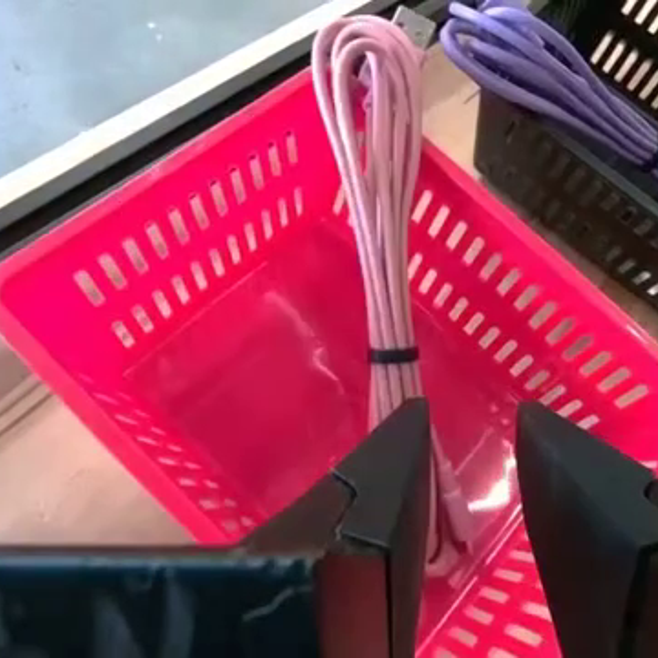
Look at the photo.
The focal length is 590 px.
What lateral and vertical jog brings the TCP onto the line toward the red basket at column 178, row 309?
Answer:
Left by 82 mm, then up by 2 mm
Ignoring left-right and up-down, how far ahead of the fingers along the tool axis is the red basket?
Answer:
71 mm
